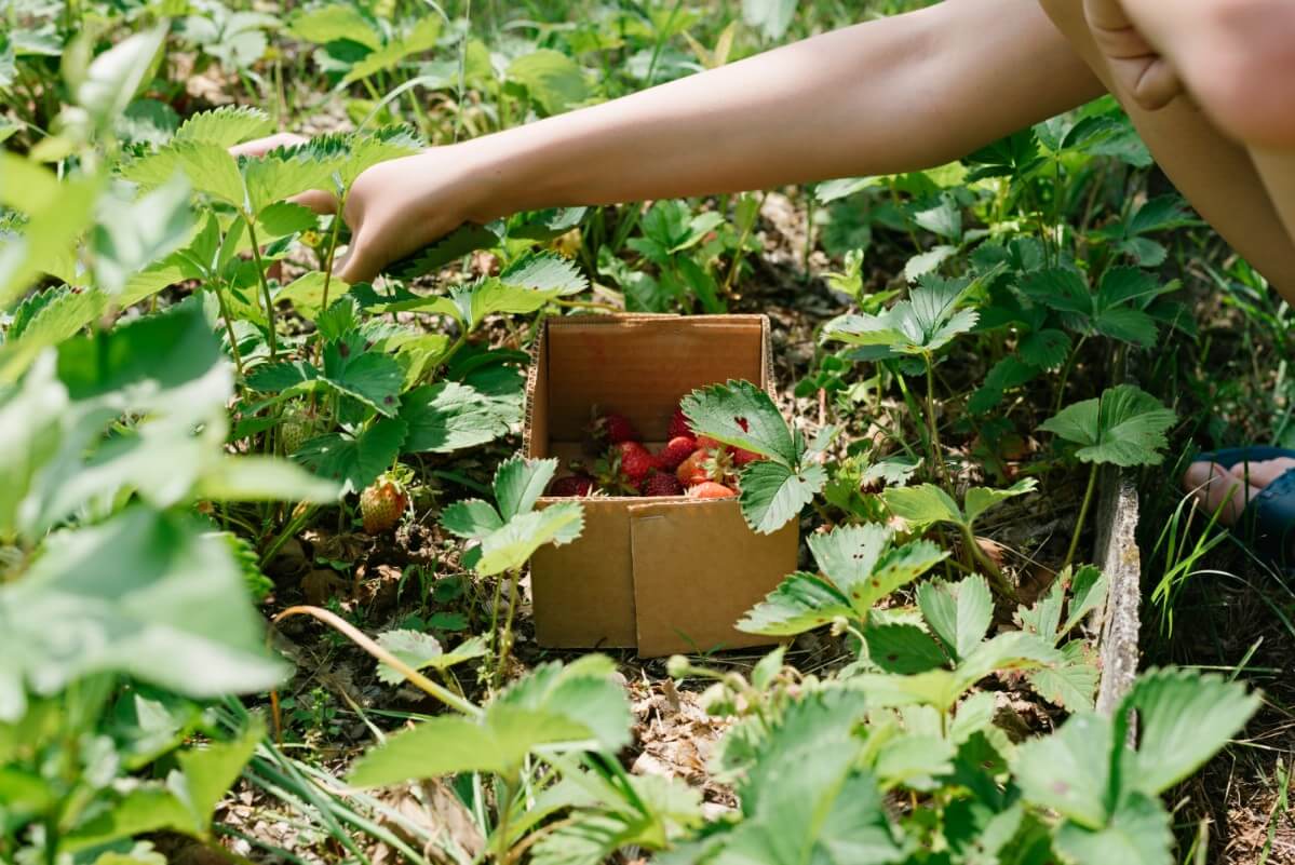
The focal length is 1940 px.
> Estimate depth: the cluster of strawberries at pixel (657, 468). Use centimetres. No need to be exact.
128cm from the camera.
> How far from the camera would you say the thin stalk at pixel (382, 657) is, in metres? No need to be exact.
Its depth is about 1.00m.
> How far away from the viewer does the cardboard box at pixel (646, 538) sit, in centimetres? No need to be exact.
Looks like 112cm.
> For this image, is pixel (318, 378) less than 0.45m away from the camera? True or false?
false
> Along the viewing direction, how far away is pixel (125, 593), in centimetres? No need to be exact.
Roughly 73cm.
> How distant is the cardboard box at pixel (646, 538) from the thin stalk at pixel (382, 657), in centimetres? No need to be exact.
Straight line: 19cm.
